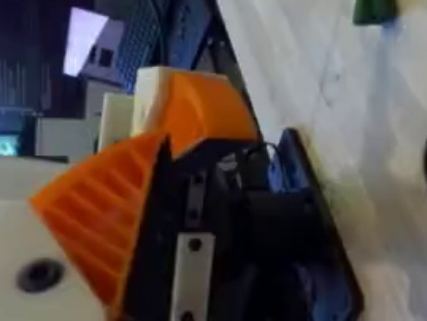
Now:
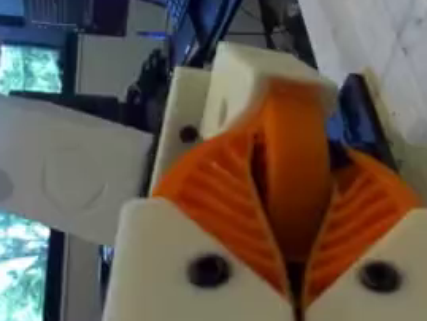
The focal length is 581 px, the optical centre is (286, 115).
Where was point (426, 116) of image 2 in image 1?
[348, 159]
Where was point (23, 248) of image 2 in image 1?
out of view
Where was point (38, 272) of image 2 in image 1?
out of view
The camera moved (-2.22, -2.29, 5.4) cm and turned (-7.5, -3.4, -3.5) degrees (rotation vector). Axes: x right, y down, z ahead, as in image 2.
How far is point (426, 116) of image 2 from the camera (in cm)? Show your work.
In image 1: (348, 159)
Lens distortion: small
With the camera's turn undone = (348, 159) rotated by (7.5, 3.4, 3.5) degrees = (383, 88)
Parallax in x = 383 - 426 = -43 px
Pixels from centre = 383 - 286 = 97 px
Depth = (focal length * move right - pixels from centre * move ahead) / parallax = (581 * (-2.22) - 97 * 5.4) / (-43) = (-1289.82 - 523.8) / (-43) = -1813.62 / (-43) = 42.2 cm
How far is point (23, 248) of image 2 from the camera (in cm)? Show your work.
In image 1: out of view, so can't triangulate
Depth ≈ 308.0 cm
